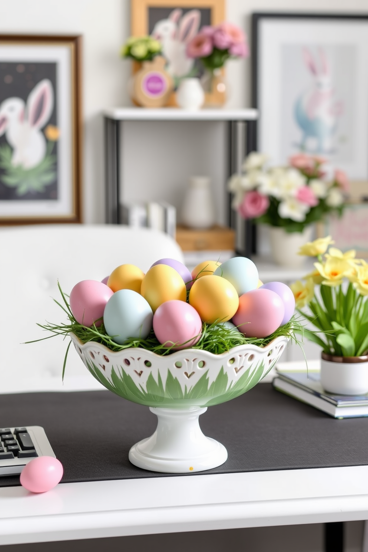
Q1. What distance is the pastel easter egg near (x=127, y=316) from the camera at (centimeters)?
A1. About 121.8 centimeters.

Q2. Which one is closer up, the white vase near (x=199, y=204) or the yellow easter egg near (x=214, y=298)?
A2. The yellow easter egg.

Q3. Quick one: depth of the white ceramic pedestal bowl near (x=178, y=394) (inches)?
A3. About 48.6 inches.

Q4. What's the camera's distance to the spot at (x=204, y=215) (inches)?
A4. About 118.2 inches.

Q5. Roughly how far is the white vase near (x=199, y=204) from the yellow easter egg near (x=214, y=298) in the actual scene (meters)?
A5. About 1.783 meters.

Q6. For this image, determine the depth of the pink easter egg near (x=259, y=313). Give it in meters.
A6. About 1.248 meters.

